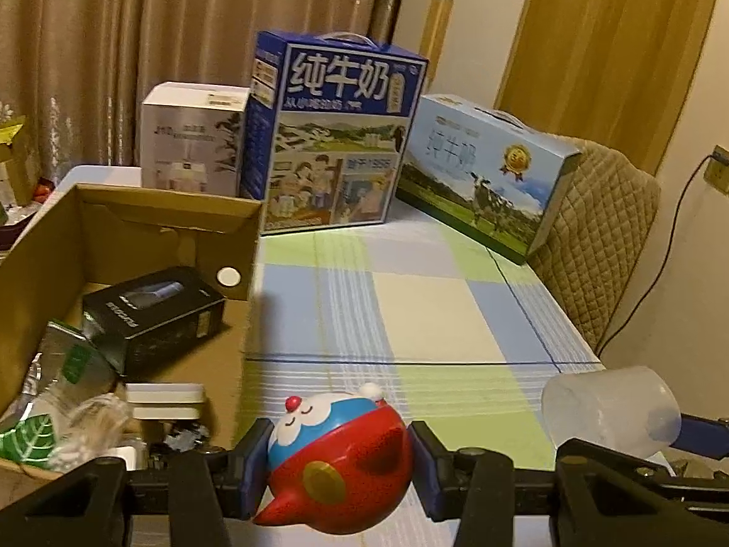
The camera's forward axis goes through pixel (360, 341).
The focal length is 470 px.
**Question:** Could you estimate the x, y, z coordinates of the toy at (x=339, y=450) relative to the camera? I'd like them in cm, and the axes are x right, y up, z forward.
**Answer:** (-0.1, -3.5, 11.8)

